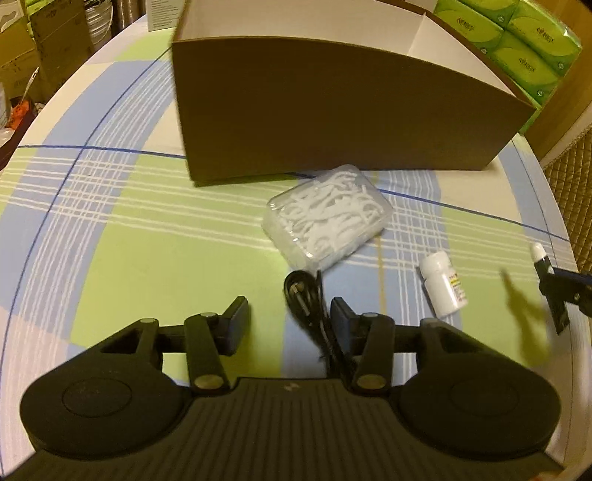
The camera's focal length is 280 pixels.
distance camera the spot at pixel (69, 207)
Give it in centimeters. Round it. 17 centimeters.
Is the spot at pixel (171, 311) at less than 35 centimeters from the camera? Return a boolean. True
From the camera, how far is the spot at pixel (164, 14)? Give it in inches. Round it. 12 inches.
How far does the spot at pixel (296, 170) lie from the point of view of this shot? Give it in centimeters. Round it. 22 centimeters.
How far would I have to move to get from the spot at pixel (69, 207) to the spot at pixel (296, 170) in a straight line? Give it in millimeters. 199 millimeters.
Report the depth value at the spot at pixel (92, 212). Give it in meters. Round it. 0.18 meters.
